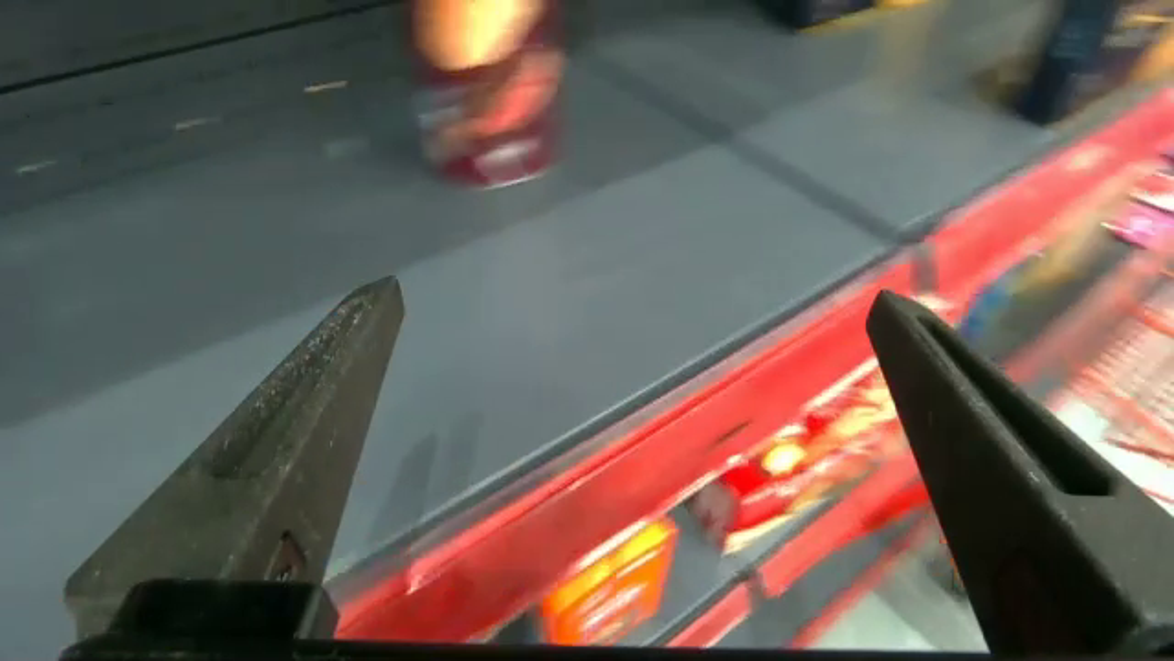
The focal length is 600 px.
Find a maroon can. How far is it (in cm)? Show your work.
Position in the image: (487, 44)
Opposite edges: (420, 93), (556, 93)
Span in pixels = 556 - 420 = 136 px
Actual span ≈ 6.8 cm
Distance = focal length × actual span / span in pixels = 600 × 6.8 / 136 = 30.0 cm
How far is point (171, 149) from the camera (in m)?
0.355
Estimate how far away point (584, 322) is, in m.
0.255
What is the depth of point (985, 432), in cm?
8.7
